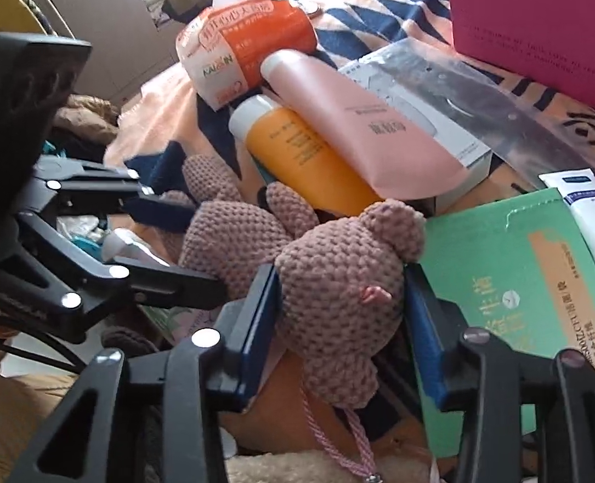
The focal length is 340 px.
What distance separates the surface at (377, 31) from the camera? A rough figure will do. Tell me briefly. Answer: Roughly 29 cm from the viewpoint.
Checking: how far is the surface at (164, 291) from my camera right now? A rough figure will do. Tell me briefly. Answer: About 14 cm.
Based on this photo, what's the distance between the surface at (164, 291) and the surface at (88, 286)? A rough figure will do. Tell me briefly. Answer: Estimated: 3 cm.
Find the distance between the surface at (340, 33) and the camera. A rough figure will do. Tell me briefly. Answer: Somewhere near 31 cm.
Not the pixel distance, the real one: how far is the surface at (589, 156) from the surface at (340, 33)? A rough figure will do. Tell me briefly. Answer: It comes to 27 cm.
